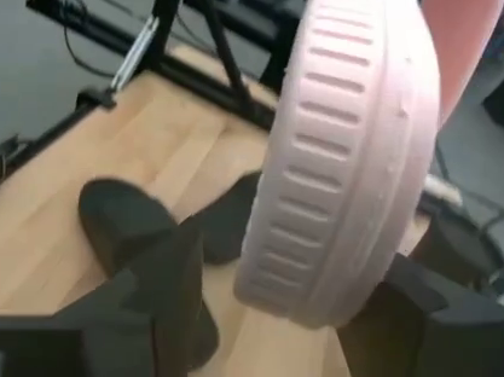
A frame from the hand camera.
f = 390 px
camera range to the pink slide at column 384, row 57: 6.3 centimeters
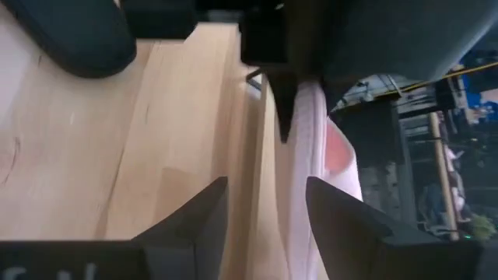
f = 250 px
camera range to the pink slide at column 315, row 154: 14.2 centimeters
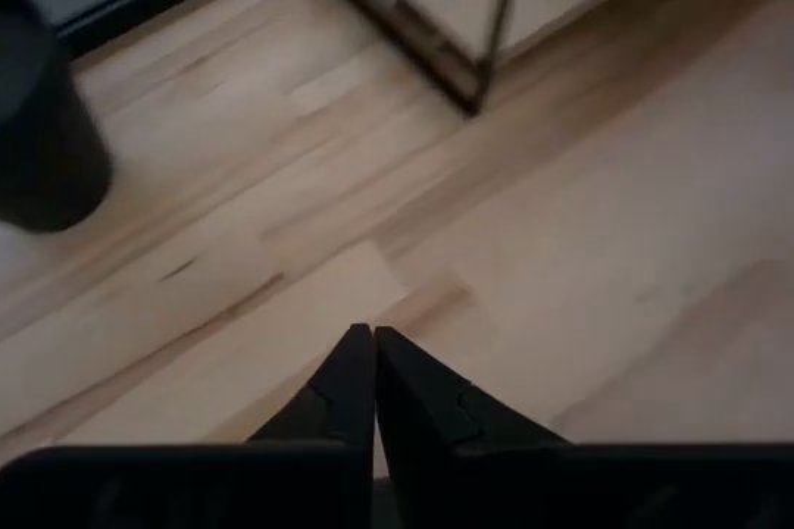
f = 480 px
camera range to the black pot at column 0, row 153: 22.1 centimeters
